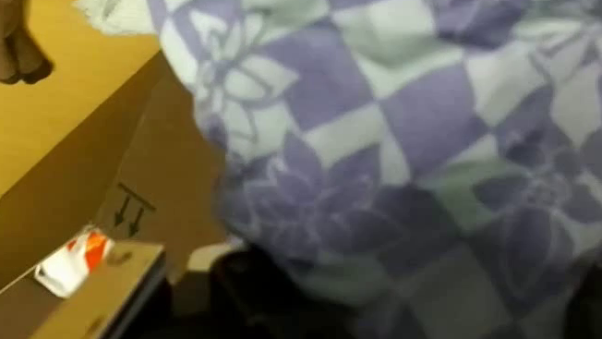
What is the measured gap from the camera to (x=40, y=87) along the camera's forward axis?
0.77 m

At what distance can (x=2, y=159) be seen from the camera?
2.884ft

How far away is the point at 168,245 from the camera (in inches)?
21.00

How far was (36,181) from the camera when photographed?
78.8 centimetres

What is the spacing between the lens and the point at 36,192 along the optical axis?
0.75m

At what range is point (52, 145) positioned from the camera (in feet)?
2.75

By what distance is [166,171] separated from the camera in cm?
56.6

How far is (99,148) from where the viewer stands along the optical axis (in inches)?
24.89

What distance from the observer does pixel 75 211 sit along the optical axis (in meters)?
0.56
